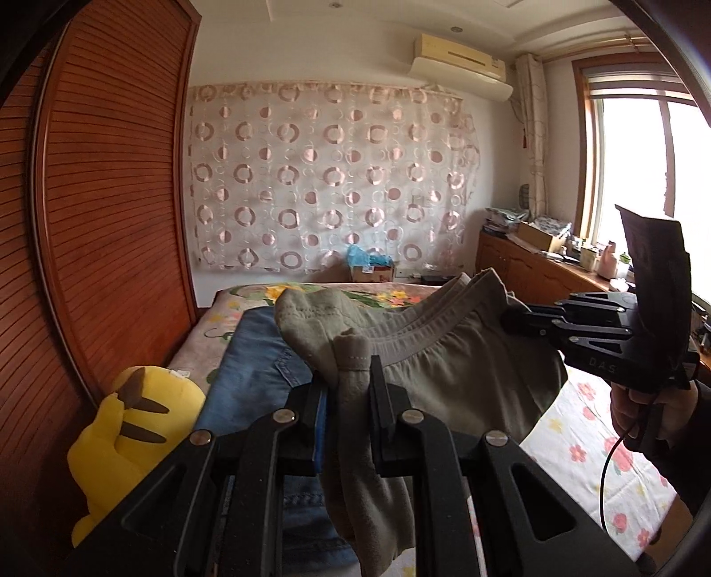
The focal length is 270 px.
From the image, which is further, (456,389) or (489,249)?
(489,249)

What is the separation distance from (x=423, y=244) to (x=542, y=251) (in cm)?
87.2

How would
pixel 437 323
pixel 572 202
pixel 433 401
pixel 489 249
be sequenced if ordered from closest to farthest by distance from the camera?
pixel 433 401 → pixel 437 323 → pixel 572 202 → pixel 489 249

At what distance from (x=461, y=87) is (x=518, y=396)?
7.264 ft

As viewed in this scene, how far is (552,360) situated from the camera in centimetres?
15.5

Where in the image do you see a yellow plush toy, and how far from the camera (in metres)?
[129,430], 0.291 metres

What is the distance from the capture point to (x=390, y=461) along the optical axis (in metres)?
0.06

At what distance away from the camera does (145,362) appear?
2.143 ft

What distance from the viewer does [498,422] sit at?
136 mm

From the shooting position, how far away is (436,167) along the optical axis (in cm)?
173.8

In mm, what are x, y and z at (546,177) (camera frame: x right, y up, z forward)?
(1498, 921, 1530)

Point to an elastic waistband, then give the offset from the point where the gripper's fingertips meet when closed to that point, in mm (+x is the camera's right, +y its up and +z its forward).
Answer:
(430, 334), offset (53, 12, 39)

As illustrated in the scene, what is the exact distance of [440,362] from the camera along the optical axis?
0.506ft

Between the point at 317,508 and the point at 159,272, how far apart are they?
35.36 inches

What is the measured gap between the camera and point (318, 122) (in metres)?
1.54

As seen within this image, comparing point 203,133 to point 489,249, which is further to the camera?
point 489,249

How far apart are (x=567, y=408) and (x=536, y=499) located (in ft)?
1.35

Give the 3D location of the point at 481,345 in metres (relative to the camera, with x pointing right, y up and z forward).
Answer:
(0.088, -0.031, 0.165)

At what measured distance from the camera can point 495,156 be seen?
5.669 ft
